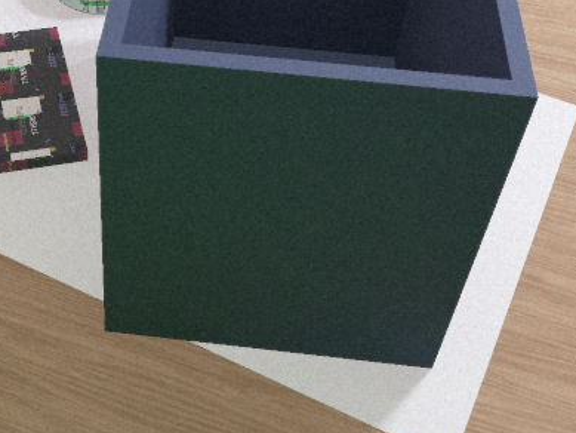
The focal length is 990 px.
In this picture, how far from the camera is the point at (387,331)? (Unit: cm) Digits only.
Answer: 59.5
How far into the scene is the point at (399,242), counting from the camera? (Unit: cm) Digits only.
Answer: 53.5
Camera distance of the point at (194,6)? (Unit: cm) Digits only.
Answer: 77.6
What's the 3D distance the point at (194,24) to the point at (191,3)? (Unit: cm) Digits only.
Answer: 2.1
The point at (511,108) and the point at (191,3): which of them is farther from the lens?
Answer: point at (191,3)
